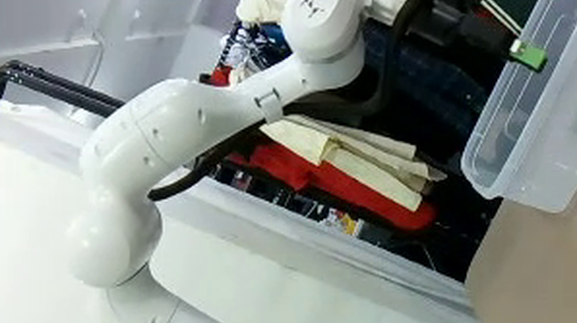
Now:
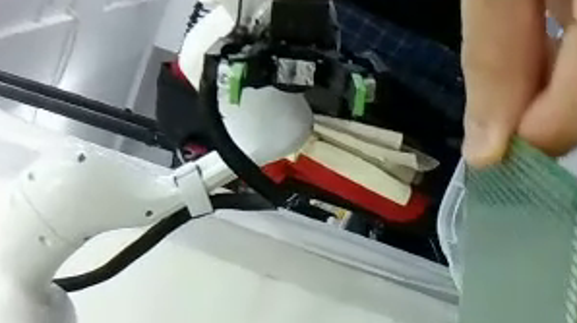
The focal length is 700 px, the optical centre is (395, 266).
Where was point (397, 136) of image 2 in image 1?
[411, 148]
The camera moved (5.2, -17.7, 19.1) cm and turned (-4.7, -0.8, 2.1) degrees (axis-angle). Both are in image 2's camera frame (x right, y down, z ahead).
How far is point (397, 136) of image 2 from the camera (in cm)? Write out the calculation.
Match in image 1: (411, 148)
Lens distortion: small
With the camera's turn undone = (411, 148) rotated by (4.7, 0.8, -2.1) degrees = (416, 87)
Shift in y = 87 - 136 = -49 px
Pixels from centre = 87 - 266 = -179 px
Depth = (focal length · move down - pixels from centre · move ahead) / shift = (700 · (-17.7) - (-179) · 19.1) / (-49) = (-12390 - (-3418.9)) / (-49) = -8971.1 / (-49) = 183.1 cm
